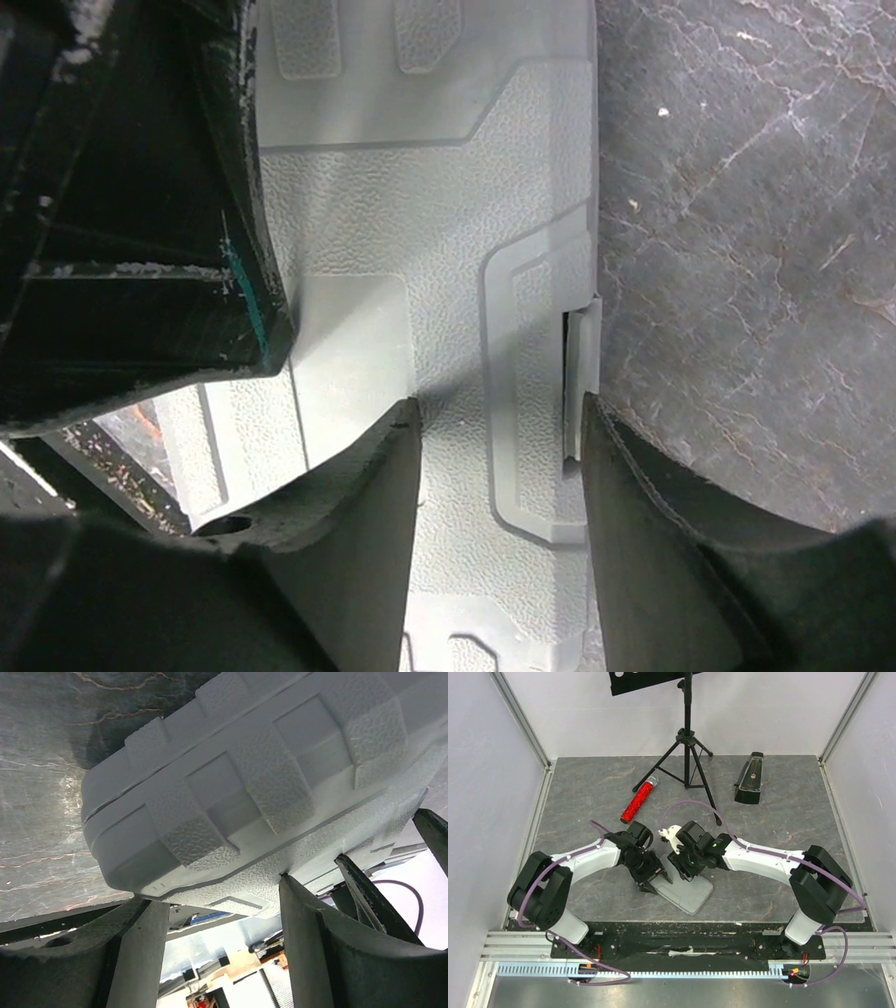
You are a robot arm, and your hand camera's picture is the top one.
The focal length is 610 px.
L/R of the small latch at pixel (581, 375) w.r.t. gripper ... right
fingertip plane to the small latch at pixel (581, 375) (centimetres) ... 0.7
